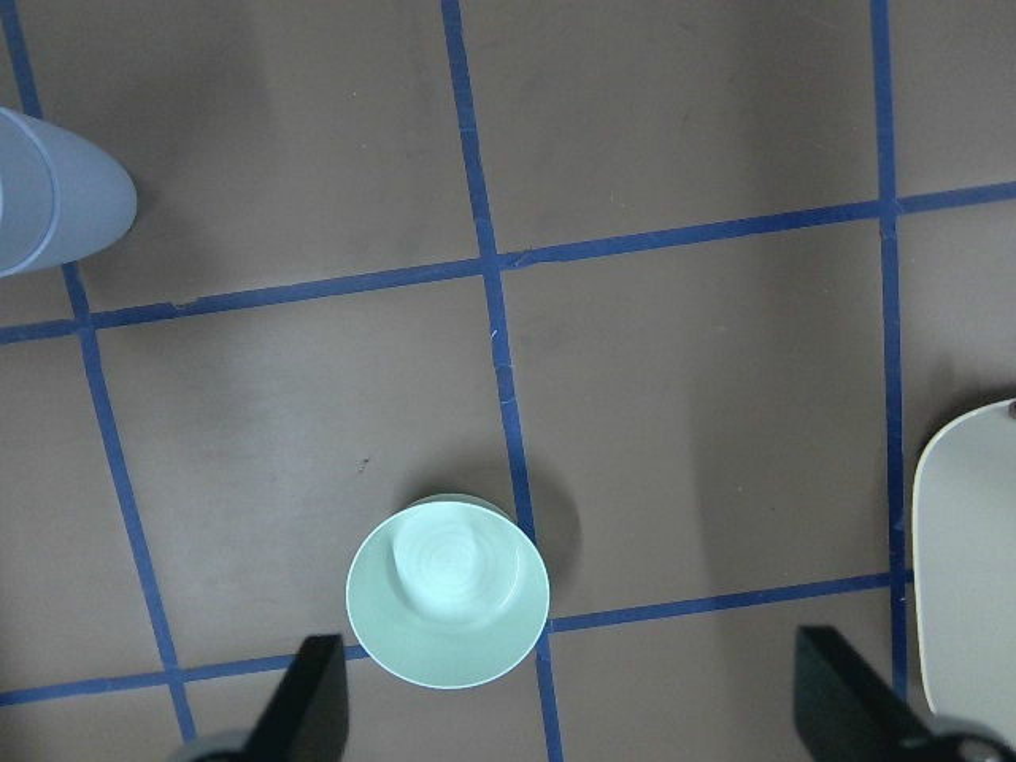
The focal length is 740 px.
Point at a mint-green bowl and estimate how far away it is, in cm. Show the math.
Pixel: (446, 586)
Opposite edges: (375, 661), (518, 530)
Apparent span = √((518 − 375)² + (661 − 530)²) = 194 px
Physical span ≈ 11.6 cm
Distance from the camera = focal length × physical span / apparent span = 740 × 11.6 / 194 = 44.2 cm
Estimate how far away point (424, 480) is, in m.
0.462
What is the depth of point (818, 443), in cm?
46.1
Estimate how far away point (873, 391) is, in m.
0.454
